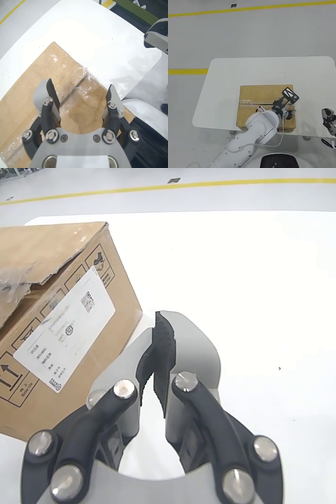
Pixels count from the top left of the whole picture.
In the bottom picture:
distance from camera to the white label located at <64, 324>?
Answer:
23.5 centimetres
What's the end-to-end length of the white label located at <64, 324>?
Answer:
12.3 centimetres
